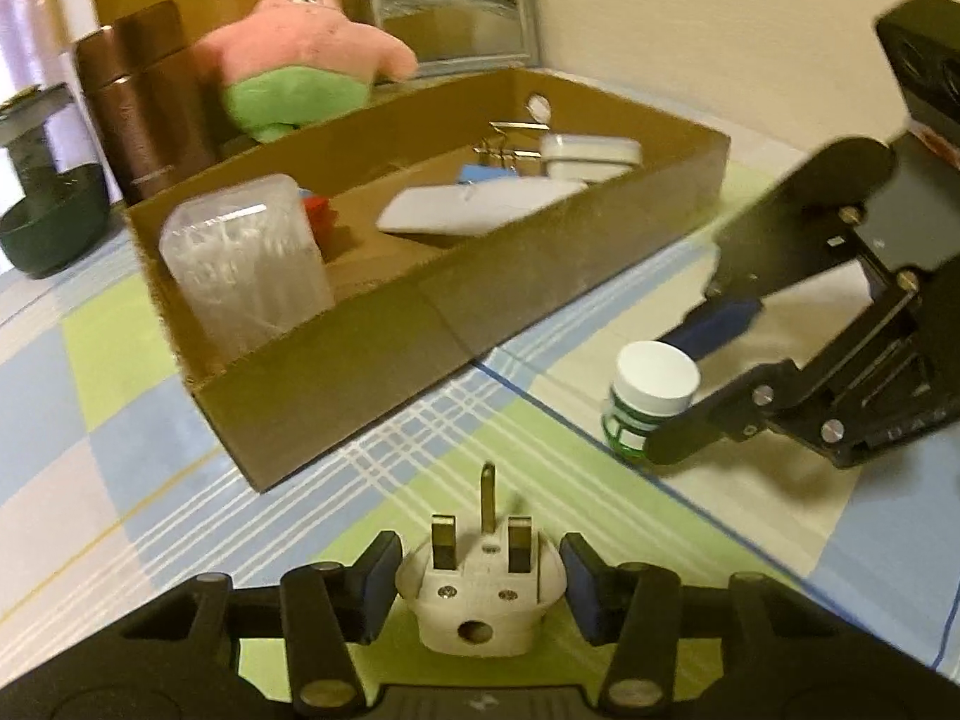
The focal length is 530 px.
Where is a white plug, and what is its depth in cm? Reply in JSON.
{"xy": [483, 583], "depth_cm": 13.5}
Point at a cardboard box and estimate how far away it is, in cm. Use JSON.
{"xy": [420, 310], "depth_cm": 19.5}
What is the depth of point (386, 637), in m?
0.163
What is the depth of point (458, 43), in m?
0.523
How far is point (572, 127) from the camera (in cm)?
37.3
